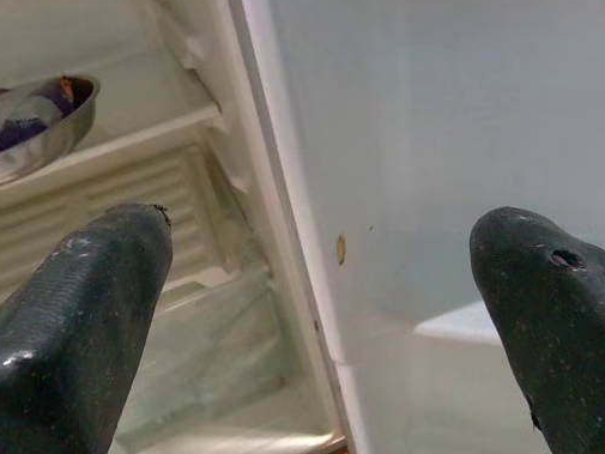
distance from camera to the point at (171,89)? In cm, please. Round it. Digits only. 44
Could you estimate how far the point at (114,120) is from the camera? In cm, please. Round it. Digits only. 41
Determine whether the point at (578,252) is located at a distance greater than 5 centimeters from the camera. yes
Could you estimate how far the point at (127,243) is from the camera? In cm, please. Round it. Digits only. 8
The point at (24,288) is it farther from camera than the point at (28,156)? no
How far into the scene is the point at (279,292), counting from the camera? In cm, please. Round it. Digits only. 53
